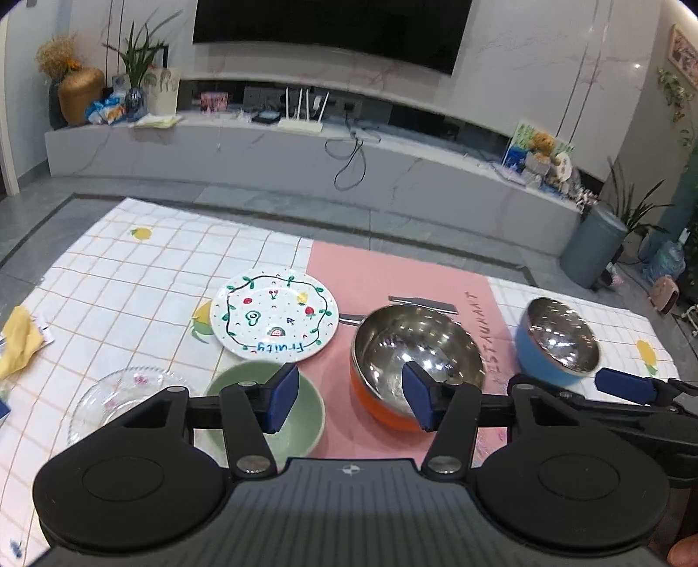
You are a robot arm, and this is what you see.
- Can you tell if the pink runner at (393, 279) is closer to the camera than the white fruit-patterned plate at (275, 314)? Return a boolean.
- false
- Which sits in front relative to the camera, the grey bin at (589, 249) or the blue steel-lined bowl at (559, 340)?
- the blue steel-lined bowl
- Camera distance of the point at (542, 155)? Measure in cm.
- roughly 132.3 centimetres
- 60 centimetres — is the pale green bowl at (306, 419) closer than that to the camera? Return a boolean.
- true
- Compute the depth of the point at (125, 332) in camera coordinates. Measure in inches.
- roughly 11.9 inches
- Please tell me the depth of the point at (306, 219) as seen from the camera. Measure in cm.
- roughly 129.9 centimetres
